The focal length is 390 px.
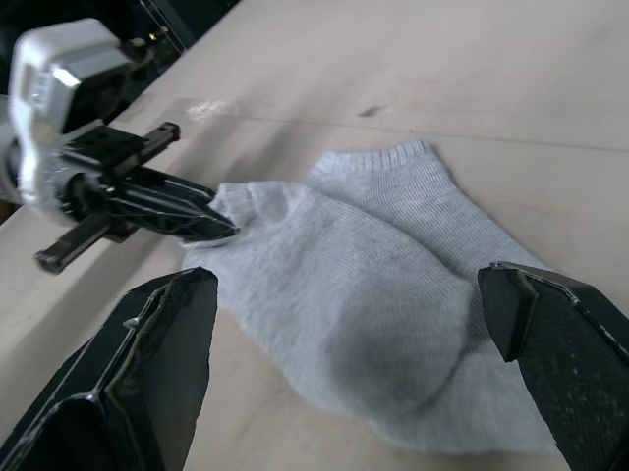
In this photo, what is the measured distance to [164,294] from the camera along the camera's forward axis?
0.246 feet

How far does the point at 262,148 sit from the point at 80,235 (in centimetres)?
13.4

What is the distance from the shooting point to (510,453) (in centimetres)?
10.4

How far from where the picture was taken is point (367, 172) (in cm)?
20.4

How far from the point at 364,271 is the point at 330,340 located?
0.032 metres

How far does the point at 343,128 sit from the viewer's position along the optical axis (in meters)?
0.246

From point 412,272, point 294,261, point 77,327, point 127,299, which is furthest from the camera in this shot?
point 77,327

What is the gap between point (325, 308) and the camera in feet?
0.527

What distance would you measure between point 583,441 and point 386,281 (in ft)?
0.295

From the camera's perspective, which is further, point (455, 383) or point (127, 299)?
point (455, 383)

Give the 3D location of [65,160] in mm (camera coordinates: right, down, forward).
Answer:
(-131, -39, 202)

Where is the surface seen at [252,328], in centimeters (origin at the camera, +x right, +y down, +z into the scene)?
(-2.8, 4.3, 17.5)

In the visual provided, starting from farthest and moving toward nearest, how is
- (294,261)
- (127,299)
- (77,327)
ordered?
(77,327), (294,261), (127,299)

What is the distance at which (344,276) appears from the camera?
166 mm

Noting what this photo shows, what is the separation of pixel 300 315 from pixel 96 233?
0.127 meters

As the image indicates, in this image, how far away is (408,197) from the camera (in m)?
0.180

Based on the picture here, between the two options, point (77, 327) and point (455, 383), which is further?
point (77, 327)

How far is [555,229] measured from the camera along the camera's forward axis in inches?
5.40

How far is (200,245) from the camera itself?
0.222 meters

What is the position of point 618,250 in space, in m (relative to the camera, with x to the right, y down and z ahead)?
(0.099, 0.005, 0.123)

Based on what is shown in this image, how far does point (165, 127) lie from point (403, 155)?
15.0 cm

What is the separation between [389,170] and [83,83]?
150 millimetres

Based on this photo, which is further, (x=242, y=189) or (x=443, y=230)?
(x=242, y=189)
